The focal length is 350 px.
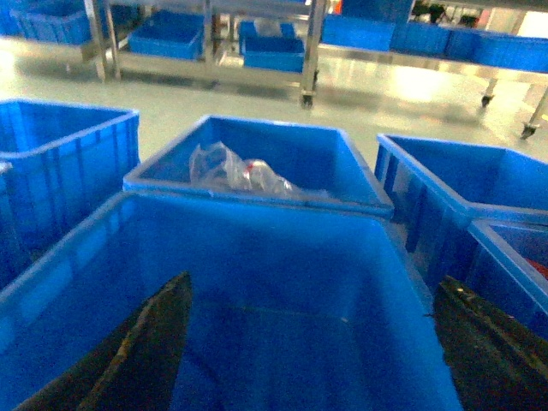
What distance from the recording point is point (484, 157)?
85.0 centimetres

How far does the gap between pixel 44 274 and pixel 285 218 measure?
247mm

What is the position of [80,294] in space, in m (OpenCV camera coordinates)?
(-0.183, 0.073, 0.312)

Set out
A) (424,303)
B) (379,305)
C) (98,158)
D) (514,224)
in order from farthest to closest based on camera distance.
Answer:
1. (98,158)
2. (514,224)
3. (379,305)
4. (424,303)

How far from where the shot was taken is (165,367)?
8.4 centimetres

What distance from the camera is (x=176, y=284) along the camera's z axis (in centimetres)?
9.4

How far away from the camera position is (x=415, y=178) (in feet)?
2.001

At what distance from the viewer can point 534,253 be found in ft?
1.437

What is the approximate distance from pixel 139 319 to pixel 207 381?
338 millimetres

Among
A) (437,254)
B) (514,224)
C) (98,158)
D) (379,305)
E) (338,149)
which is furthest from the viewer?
(338,149)

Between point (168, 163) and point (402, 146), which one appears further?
point (402, 146)

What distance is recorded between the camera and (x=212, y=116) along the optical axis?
845 millimetres

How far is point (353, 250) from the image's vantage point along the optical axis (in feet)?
1.399

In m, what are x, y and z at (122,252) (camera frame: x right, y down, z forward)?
(-0.180, 0.042, 0.390)

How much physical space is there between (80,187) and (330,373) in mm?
532

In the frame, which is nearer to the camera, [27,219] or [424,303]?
[424,303]

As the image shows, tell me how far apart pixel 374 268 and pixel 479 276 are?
13.1cm

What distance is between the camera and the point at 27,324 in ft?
0.815

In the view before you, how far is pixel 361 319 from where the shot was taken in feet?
1.364

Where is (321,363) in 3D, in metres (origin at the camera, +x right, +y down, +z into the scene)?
(0.047, 0.175, 0.405)

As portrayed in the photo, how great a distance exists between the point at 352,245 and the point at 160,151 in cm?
34.6

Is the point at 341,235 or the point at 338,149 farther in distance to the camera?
the point at 338,149

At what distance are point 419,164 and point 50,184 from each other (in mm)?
610
